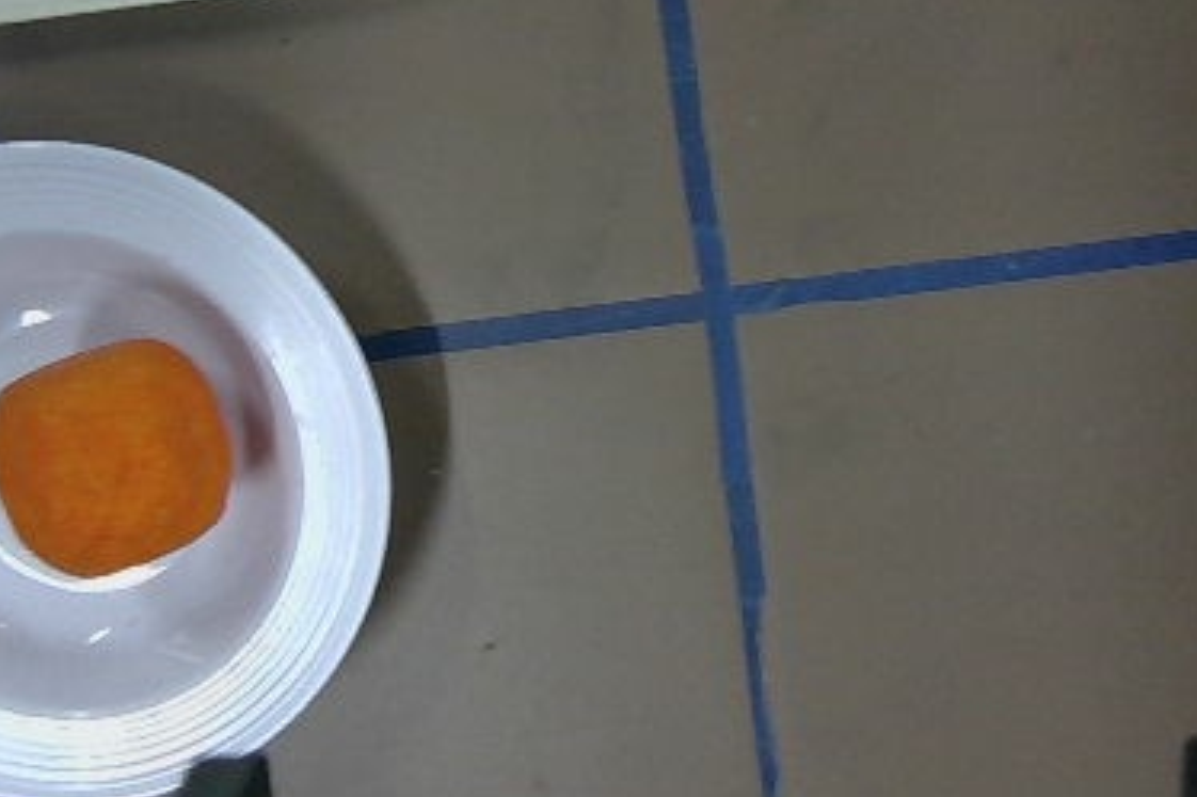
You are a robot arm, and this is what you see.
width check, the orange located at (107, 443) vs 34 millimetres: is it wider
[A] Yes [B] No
A
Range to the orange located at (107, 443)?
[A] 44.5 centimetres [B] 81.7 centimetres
A
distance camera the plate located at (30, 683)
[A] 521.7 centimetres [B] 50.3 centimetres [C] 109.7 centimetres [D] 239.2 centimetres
B
